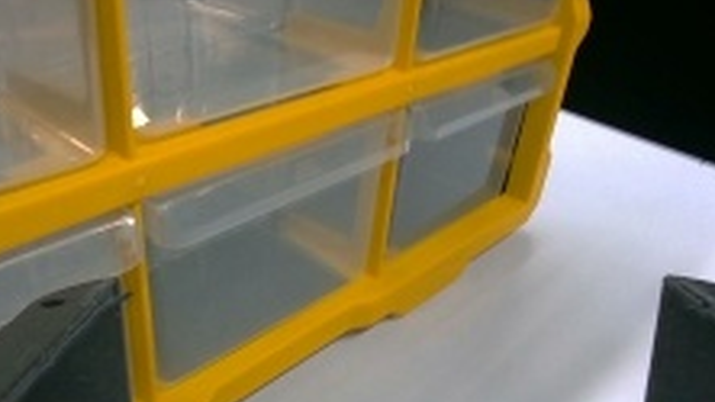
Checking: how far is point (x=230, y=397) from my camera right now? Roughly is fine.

10 inches.

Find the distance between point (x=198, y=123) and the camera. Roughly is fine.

8 inches.

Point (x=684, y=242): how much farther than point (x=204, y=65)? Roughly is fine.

9 inches.

